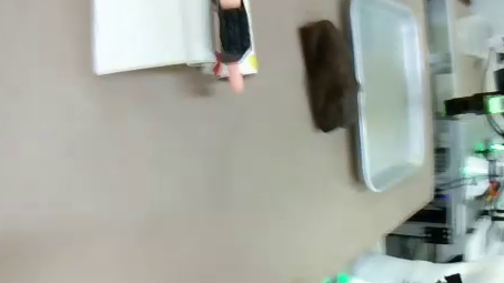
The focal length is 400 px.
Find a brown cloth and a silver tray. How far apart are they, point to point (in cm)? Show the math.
Brown cloth: at (333, 86), depth ~ 57.1 cm
Silver tray: at (384, 27), depth ~ 77.1 cm
Offset across the image ~ 21.1 cm
Depth offset = 77.1 - 57.1 = 20.0 cm
Straight-line distance = sqrt(offset across the image**2 + depth offset**2) = sqrt(21.1**2 + 20.0**2) = 29.1 cm
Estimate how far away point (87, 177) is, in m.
0.329
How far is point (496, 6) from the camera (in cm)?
317.2
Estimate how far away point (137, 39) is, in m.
0.327
